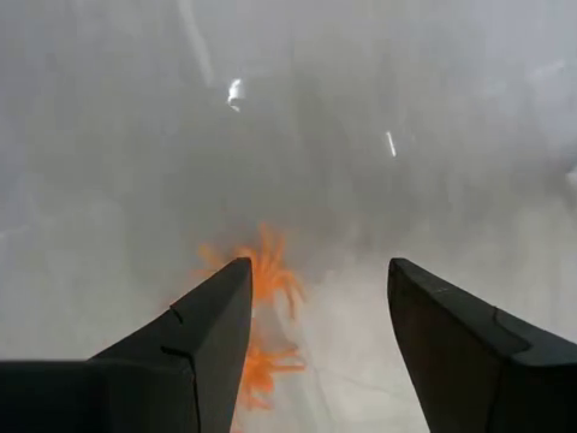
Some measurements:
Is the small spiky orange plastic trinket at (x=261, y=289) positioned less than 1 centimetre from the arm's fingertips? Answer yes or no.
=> No.
